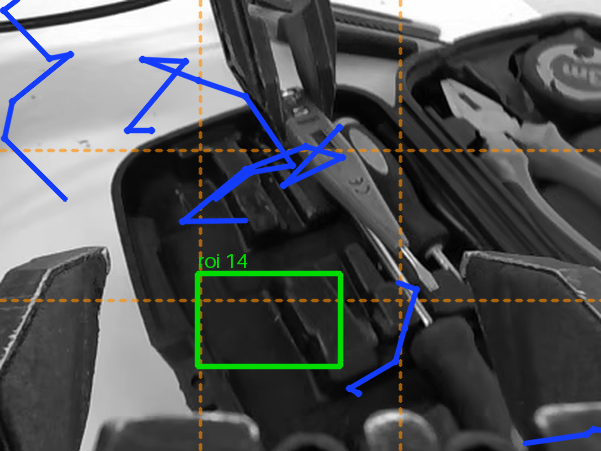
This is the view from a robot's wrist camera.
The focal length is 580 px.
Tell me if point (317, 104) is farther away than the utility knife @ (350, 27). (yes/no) no
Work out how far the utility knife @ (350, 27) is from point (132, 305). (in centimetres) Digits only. 21.7
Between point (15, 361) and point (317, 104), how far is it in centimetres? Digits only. 22.4
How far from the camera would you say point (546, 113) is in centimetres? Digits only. 30.0
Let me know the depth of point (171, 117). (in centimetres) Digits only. 32.6
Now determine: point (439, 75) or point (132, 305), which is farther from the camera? point (439, 75)
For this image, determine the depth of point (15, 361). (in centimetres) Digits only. 6.0
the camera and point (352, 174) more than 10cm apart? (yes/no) yes
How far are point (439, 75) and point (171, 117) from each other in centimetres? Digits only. 14.7
